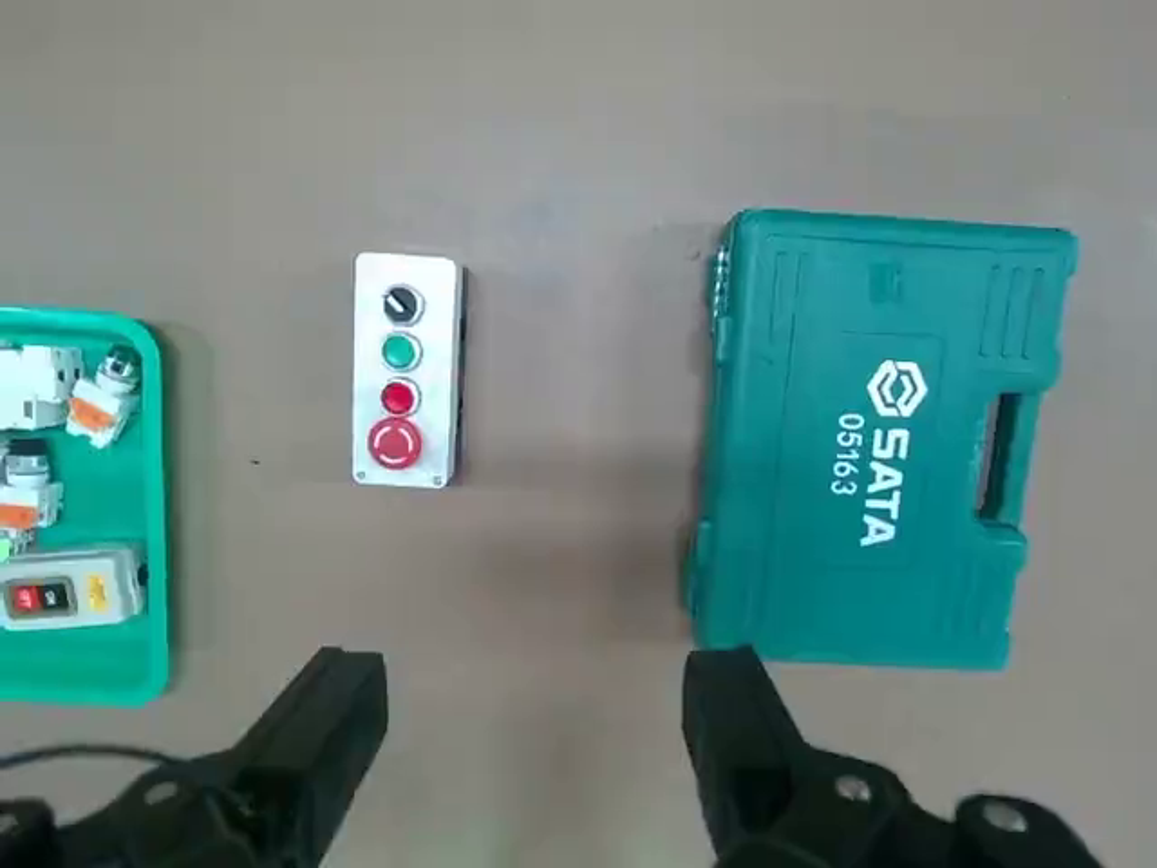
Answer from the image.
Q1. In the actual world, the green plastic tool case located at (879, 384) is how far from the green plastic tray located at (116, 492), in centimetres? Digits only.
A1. 62.5

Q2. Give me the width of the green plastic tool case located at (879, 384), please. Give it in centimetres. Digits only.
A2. 25.7

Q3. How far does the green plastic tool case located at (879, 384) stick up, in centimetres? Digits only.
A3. 7.4

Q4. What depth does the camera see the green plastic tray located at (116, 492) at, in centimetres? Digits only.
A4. 59.0

